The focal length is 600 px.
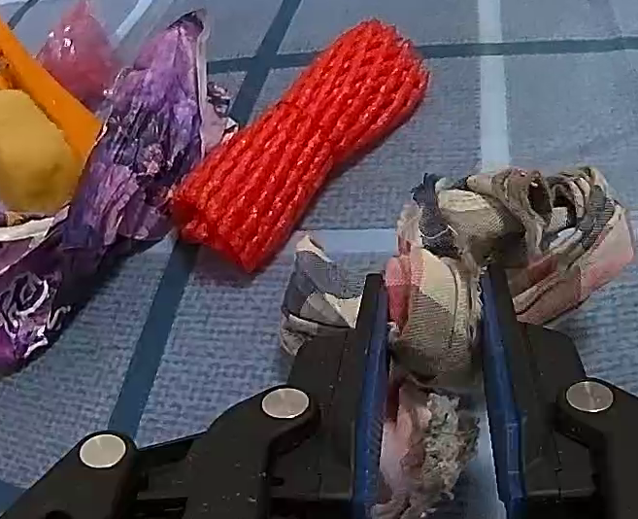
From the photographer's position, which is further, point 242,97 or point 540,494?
point 242,97

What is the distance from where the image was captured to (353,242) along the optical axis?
0.645 ft

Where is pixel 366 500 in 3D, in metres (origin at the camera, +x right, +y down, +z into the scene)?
(0.005, 0.031, 0.072)

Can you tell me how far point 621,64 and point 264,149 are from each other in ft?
0.491

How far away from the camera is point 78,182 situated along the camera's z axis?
0.200 meters

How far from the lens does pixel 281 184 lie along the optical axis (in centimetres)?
19.5

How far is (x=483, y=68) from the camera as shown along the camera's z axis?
235 mm

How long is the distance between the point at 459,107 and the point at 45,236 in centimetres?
16.2

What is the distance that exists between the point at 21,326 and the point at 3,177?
2.23 inches

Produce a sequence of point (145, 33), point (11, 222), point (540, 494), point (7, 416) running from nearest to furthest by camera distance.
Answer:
point (540, 494)
point (7, 416)
point (11, 222)
point (145, 33)

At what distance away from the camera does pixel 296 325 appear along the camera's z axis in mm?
143

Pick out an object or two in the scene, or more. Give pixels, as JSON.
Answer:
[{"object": "red net", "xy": [304, 148]}]

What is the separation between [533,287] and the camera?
0.392 ft

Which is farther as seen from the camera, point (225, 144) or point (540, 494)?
point (225, 144)

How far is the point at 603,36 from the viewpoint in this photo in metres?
0.229

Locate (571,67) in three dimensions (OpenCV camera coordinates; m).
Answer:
(0.103, -0.077, 0.222)

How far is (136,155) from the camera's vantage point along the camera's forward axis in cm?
20.3

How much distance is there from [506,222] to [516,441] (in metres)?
0.056
